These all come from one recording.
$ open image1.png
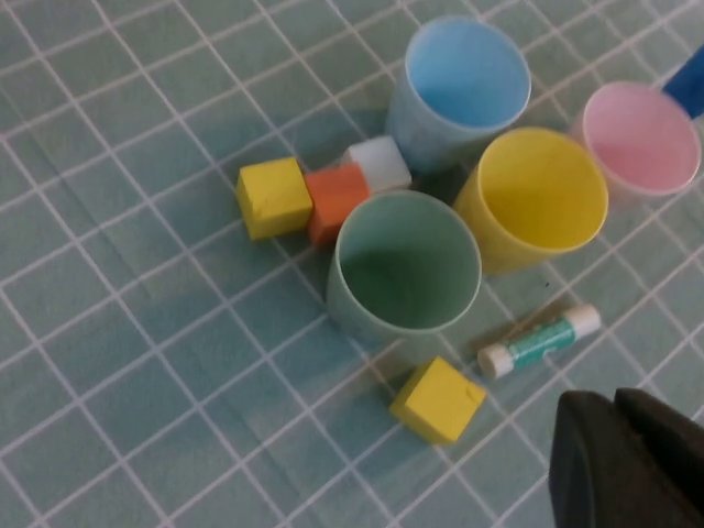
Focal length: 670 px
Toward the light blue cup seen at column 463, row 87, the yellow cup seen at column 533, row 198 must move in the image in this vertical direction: up.
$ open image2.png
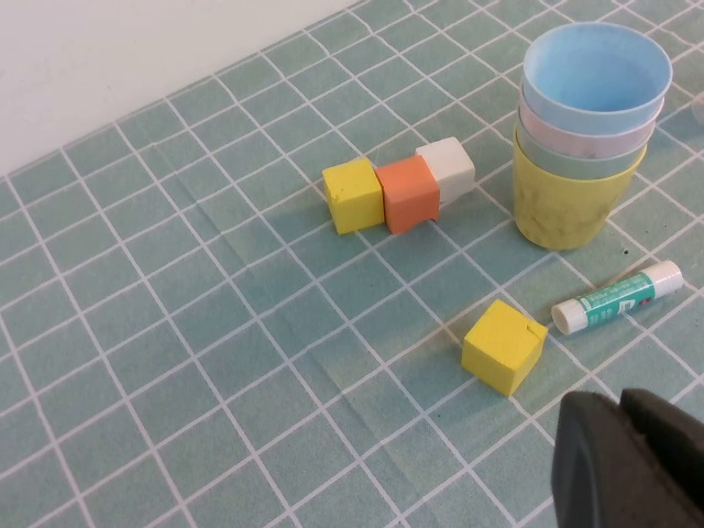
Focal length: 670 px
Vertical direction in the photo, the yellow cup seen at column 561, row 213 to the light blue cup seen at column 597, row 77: up.
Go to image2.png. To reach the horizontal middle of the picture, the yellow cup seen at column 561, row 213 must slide left.
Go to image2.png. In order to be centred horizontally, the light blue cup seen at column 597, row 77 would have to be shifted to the left.
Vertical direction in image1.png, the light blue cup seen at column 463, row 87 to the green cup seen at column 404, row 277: down.
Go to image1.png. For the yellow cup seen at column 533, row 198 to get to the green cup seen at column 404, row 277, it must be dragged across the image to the left.
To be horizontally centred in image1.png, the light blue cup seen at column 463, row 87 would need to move left.
